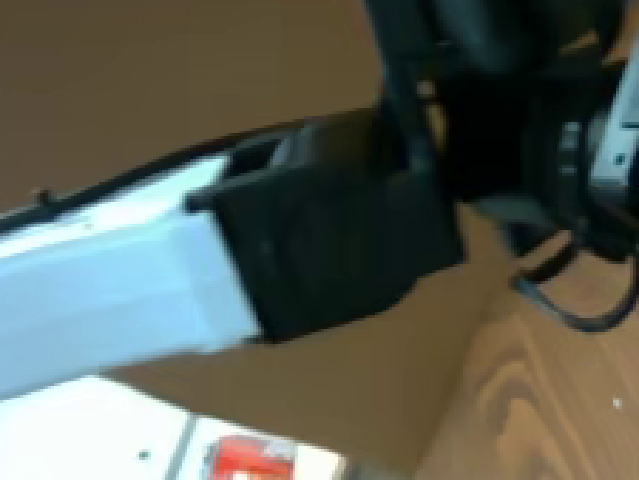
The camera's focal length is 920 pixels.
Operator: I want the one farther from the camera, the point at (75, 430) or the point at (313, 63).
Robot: The point at (75, 430).
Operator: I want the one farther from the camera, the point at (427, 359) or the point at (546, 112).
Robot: The point at (427, 359).
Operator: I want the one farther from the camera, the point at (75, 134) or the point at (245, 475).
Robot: The point at (245, 475).
